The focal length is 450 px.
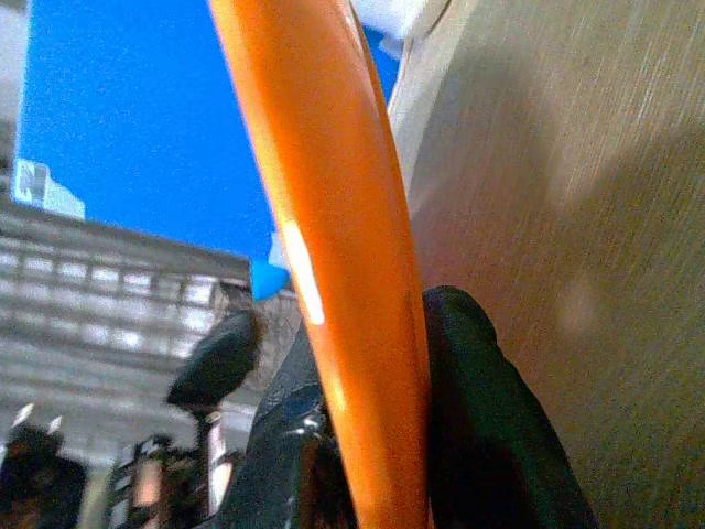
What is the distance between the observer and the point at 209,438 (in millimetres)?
228

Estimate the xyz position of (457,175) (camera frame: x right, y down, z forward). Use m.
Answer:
(0.050, -0.040, 0.210)

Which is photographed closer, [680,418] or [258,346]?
[680,418]

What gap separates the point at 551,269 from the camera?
0.413 feet

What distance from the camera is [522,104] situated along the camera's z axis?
166 mm

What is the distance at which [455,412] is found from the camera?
61 mm

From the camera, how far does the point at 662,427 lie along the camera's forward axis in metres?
0.080

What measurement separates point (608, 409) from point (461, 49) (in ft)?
0.720

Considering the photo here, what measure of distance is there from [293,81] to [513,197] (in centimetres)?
12.0

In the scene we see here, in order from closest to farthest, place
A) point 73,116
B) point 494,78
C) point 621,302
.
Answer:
point 621,302 < point 494,78 < point 73,116

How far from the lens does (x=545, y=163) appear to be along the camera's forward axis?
0.144 metres

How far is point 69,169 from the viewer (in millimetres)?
403

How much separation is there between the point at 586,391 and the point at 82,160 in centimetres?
44.0

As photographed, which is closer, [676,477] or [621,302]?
[676,477]

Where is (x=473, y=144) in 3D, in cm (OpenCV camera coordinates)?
(5.5, -5.2, 20.2)

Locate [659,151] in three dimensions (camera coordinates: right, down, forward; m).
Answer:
(0.070, -0.025, 0.101)

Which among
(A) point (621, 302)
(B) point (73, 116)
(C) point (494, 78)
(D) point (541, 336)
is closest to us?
(A) point (621, 302)

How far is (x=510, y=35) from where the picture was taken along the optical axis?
189 mm

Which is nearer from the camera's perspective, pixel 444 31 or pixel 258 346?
pixel 258 346

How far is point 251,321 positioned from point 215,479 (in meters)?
0.081

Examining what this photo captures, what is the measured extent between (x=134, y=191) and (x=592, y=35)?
39.1 cm

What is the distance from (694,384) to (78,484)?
0.807ft

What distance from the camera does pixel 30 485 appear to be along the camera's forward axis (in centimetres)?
19.9
